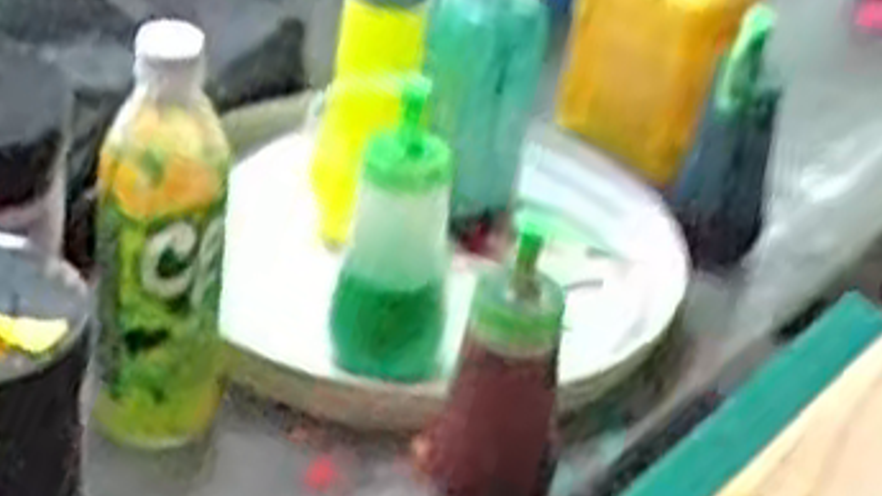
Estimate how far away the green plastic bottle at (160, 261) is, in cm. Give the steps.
Endpoints: (168, 20), (152, 449)
Actual size ≈ 19.6 cm
Apparent size = sqrt((168 - 152)^2 + (449 - 20)^2) = 429 px
Focal length ≈ 1760 px
Distance from the camera = focal length * actual size / apparent size = 1760 * 19.6 / 429 = 80.4 cm
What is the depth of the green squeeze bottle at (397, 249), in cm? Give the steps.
Endpoints: (423, 79), (377, 380)
Actual size ≈ 15.4 cm
Apparent size = sqrt((423 - 377)^2 + (380 - 79)^2) = 304 px
Distance from the camera = focal length * actual size / apparent size = 1760 * 15.4 / 304 = 89.2 cm
